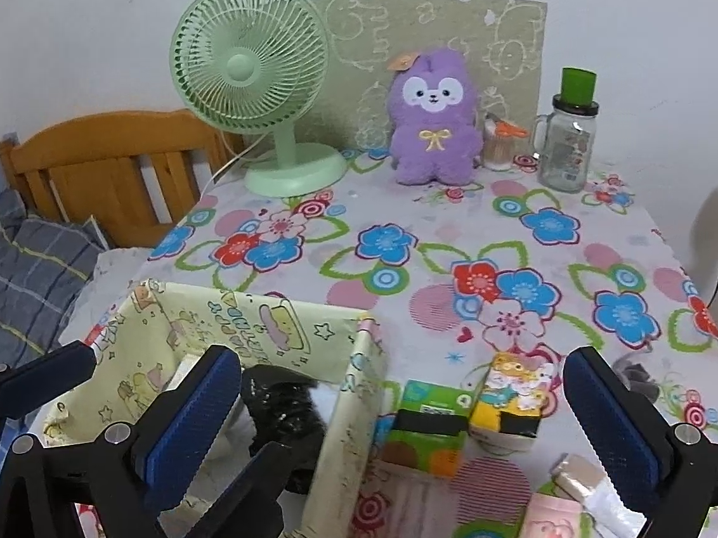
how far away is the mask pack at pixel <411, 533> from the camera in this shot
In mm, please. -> approx. 206 mm
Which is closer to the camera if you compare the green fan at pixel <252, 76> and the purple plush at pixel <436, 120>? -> the green fan
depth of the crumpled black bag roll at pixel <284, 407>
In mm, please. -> approx. 251 mm
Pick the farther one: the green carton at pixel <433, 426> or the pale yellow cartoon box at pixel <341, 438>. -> the green carton
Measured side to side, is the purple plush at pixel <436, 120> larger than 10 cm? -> yes
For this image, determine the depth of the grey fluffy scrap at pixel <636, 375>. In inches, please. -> approx. 10.4 in
